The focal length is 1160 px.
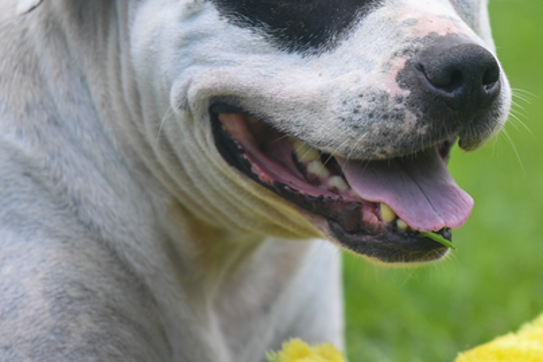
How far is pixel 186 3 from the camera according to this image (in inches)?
102

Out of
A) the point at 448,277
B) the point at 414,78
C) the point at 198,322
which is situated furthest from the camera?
the point at 448,277

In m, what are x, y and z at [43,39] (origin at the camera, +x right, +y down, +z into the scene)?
(-0.53, -0.33, 2.81)

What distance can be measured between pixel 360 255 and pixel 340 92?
0.36m

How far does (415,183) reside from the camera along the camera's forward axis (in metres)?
2.55

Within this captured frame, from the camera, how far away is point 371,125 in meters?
2.39

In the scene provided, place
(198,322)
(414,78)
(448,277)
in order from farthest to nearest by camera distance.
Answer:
(448,277) > (198,322) > (414,78)

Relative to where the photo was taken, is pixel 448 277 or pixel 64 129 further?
pixel 448 277

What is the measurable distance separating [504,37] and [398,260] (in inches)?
202

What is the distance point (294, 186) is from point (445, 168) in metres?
0.35

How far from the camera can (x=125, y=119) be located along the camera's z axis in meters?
2.76

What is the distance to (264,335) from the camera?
304cm

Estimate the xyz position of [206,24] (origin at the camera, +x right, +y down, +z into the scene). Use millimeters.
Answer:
(-140, -343, 2568)

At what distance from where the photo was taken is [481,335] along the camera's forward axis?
3948 millimetres

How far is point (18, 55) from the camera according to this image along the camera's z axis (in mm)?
2807

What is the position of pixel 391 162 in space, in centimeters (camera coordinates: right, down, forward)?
(27, -4, 257)

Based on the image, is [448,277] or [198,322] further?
[448,277]

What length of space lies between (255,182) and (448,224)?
447mm

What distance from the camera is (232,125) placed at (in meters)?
2.62

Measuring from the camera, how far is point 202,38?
8.44ft

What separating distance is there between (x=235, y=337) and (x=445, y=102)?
95 centimetres

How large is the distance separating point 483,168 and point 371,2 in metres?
3.38
